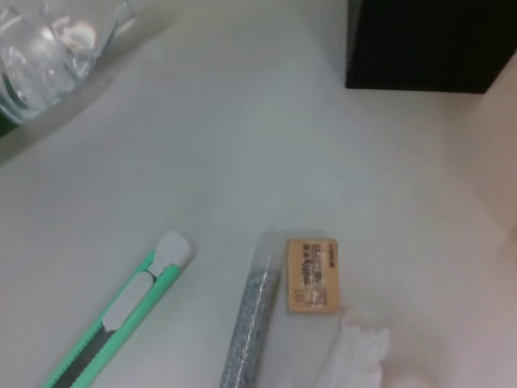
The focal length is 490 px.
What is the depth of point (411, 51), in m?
0.218
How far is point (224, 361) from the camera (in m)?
0.214
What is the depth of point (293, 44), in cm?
26.2
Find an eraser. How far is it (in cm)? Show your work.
Position in the image: (313, 275)
Edge pixels: (312, 238), (313, 312)
Size in the image = sqrt((313 - 312)^2 + (312 - 238)^2) = 74 px
Physical size ≈ 3.2 cm
Distance = focal length * physical size / size in the image = 490 * 3.2 / 74 = 21.2 cm
